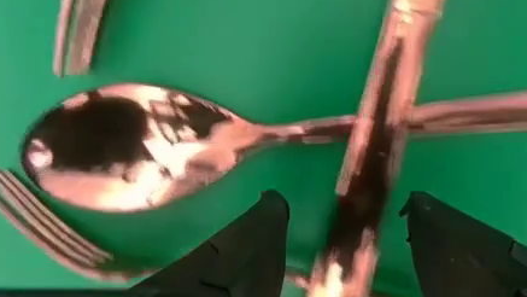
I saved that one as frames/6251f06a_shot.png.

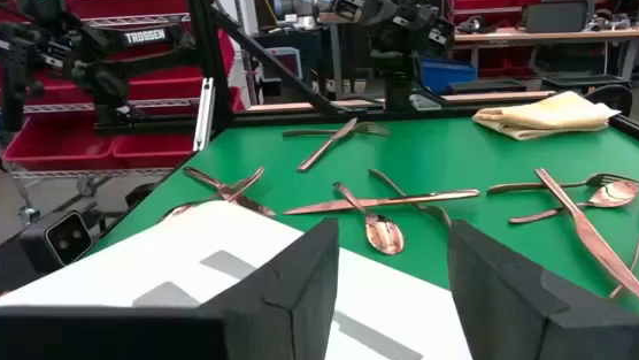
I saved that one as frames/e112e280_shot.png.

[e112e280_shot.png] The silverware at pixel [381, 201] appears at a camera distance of 441 mm.
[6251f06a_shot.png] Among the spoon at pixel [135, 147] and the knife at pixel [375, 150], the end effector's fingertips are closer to the knife.
